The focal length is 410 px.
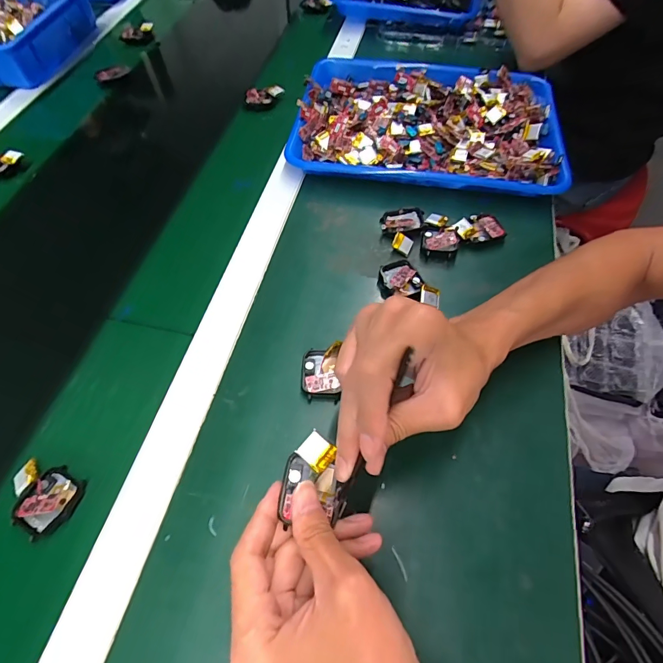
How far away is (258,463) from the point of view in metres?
0.322

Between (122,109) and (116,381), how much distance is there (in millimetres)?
1188

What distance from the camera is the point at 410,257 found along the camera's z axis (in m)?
0.430

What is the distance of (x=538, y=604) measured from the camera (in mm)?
276

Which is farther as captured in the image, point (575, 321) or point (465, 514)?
point (575, 321)

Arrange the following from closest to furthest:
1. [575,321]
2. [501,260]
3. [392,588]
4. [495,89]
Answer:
[392,588]
[575,321]
[501,260]
[495,89]

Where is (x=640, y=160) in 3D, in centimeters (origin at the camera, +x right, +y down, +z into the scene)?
(58.7, -32.4, 77.1)

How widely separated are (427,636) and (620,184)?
35.56 inches

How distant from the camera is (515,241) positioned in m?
0.450

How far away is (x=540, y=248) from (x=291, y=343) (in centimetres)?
29.3

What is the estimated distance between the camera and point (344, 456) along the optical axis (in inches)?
9.37

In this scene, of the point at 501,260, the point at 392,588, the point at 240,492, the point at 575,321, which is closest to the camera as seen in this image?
the point at 392,588

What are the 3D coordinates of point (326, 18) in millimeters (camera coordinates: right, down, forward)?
(-8, -571, 740)

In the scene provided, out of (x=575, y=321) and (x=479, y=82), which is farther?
(x=479, y=82)

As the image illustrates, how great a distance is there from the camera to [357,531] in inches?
9.88

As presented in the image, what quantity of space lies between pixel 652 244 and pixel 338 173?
12.56 inches

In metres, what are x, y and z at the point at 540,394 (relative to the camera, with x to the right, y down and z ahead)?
(0.181, 0.054, 0.352)

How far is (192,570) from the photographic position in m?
0.286

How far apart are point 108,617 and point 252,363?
0.207 metres

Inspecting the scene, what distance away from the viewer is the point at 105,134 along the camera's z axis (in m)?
1.249

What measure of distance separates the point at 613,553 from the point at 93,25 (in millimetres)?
1052

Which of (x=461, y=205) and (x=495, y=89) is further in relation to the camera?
(x=495, y=89)

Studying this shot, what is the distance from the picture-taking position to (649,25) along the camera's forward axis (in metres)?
0.590
